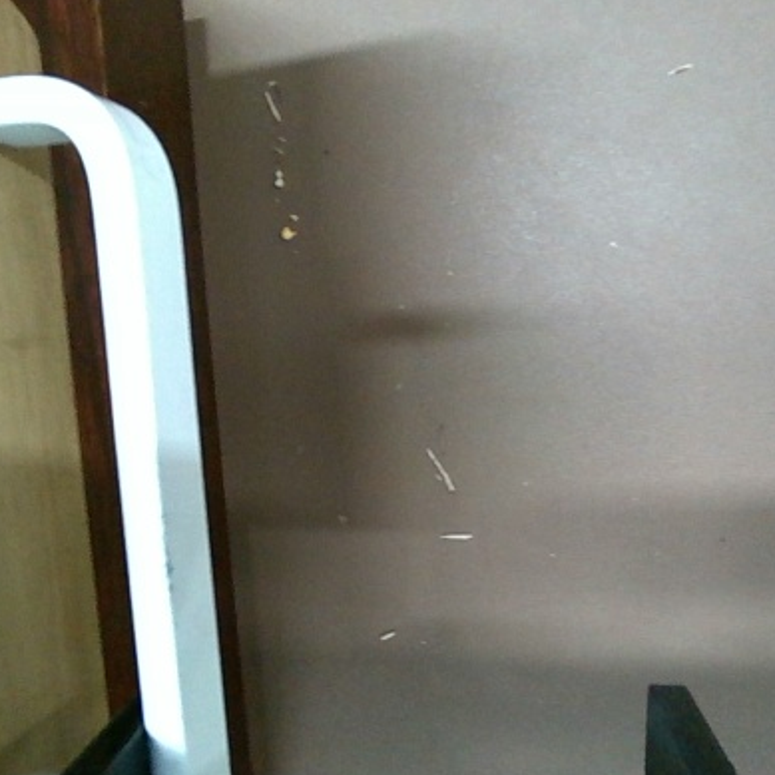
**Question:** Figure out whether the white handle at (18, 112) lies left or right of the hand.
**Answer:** left

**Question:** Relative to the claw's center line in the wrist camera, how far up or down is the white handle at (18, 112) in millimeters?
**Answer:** 117 up

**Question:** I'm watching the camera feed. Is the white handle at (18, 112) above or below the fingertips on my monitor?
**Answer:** above

